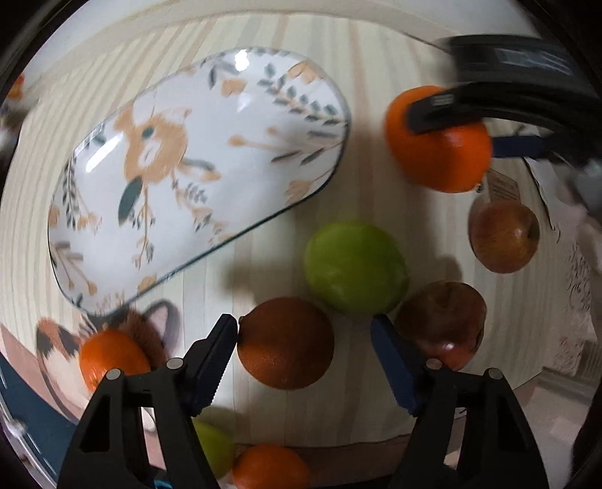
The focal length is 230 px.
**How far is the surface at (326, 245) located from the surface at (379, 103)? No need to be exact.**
16 centimeters

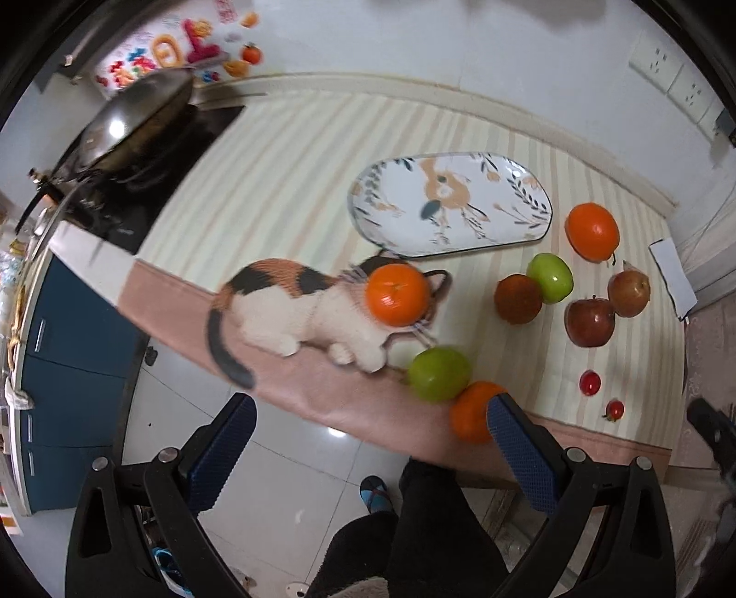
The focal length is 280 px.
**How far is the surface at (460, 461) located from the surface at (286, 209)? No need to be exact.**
38 centimeters

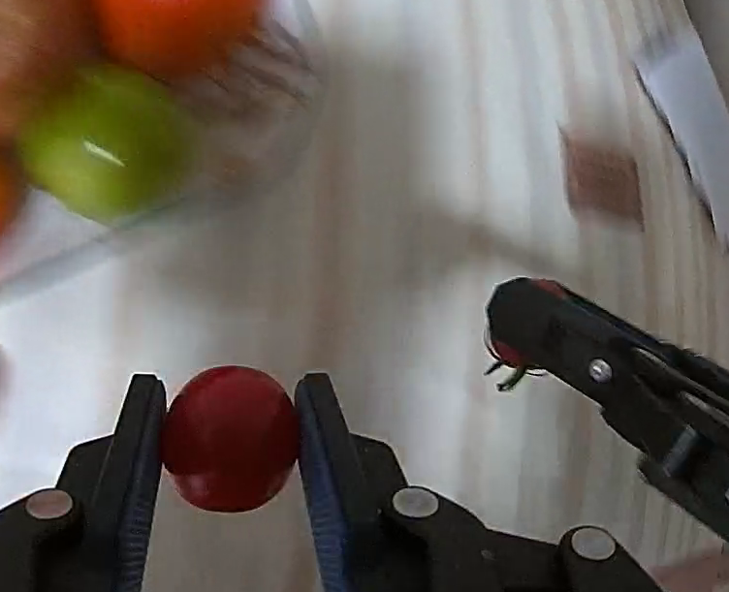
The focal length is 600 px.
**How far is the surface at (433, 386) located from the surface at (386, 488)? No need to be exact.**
19 centimeters

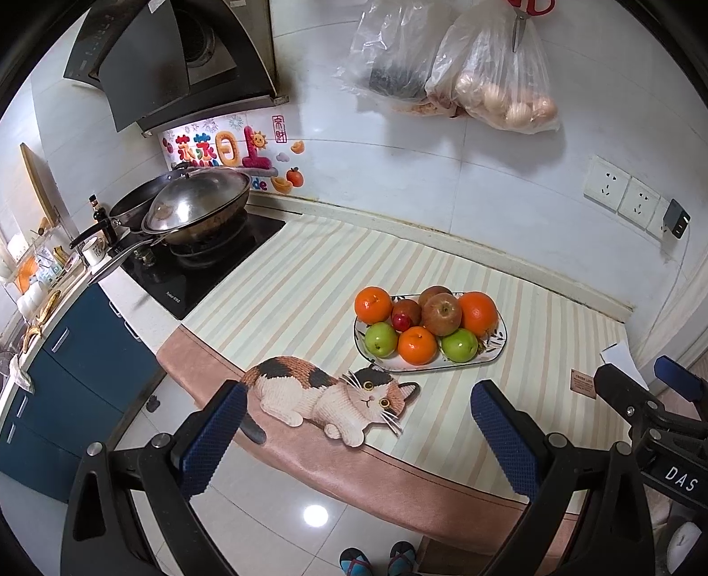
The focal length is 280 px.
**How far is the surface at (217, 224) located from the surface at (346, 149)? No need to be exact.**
35 centimeters

